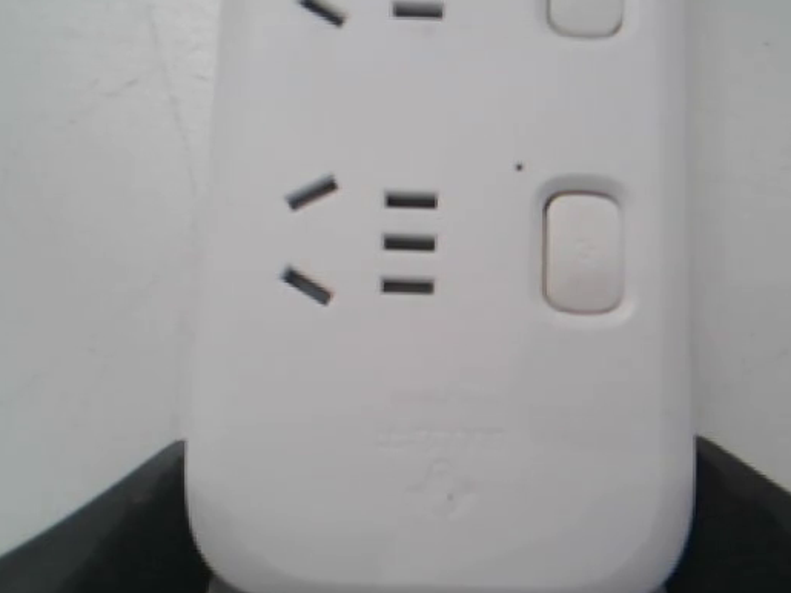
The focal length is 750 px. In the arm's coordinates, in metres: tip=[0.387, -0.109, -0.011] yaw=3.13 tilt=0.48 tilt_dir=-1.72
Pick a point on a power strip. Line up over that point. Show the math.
Power strip: at (443, 372)
Spot straight below the gripper: (442, 523)
Error right in the picture: about -0.002 m
Error up in the picture: about 0.023 m
Picture right, in the arm's axes = (cos(yaw), sin(yaw)) = (cos(3.13), sin(3.13)) = (-1.000, 0.012)
Picture up, in the arm's axes = (-sin(yaw), cos(yaw)) = (-0.012, -1.000)
Move = error right * picture right + error up * picture up = -0.002 * (-1.000, 0.012) + 0.023 * (-0.012, -1.000) = (0.002, -0.023) m
New position = tip + move = (0.387, -0.109) + (0.002, -0.023) = (0.389, -0.132) m
Distance to move = sqrt(0.002^2 + (-0.023)^2) = 0.023 m
Lined up to begin with (within 0.02 m)? 0.023 >= 0.02, so no
